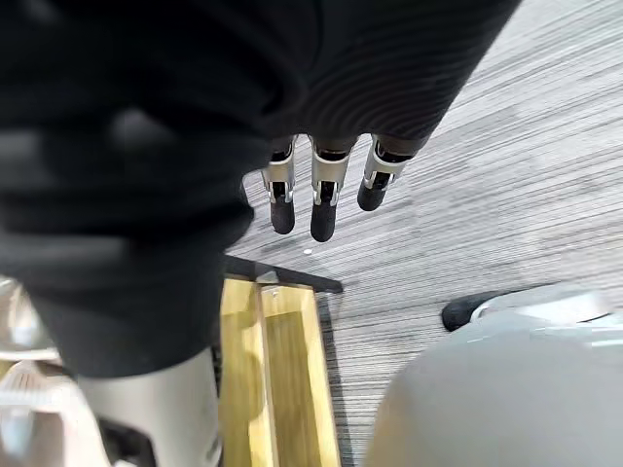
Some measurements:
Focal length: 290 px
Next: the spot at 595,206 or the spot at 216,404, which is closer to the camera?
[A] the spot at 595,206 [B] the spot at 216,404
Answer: [B]
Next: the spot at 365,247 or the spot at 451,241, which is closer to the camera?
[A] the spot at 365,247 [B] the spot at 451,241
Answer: [B]
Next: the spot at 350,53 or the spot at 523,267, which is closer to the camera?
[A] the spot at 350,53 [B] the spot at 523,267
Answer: [A]
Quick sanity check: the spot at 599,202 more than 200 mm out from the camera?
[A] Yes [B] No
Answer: [A]
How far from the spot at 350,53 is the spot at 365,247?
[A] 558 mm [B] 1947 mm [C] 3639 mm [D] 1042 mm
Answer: [A]
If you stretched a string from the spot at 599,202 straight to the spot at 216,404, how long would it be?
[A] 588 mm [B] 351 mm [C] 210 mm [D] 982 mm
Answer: [A]
